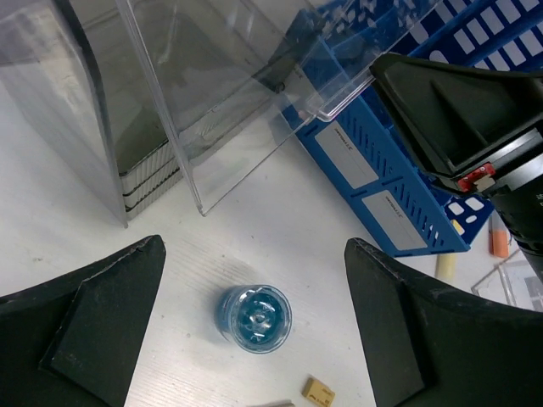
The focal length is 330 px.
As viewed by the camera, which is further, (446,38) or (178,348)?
(446,38)

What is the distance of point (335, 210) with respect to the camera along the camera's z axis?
462mm

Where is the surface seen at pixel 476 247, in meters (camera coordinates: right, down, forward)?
(0.347, 0.066, 0.541)

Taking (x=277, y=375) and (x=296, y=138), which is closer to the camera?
(x=277, y=375)

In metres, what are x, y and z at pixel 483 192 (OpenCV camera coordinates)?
(0.121, -0.008, 0.183)

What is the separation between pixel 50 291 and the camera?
0.275 ft

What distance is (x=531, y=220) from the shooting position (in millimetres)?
196

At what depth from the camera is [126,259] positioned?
11.3 cm

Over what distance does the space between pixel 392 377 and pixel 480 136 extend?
0.505 feet

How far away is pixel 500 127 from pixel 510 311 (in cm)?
16.1

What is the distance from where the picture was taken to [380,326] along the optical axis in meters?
0.10

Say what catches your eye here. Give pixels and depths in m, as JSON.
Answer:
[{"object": "small blue jar", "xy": [254, 316], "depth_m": 0.310}]

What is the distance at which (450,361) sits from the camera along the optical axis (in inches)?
2.54

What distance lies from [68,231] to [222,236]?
163 millimetres

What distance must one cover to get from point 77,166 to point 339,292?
0.34 m

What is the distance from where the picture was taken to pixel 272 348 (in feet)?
1.03

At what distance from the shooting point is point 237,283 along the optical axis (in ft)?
1.28

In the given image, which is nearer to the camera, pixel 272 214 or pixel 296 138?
pixel 272 214
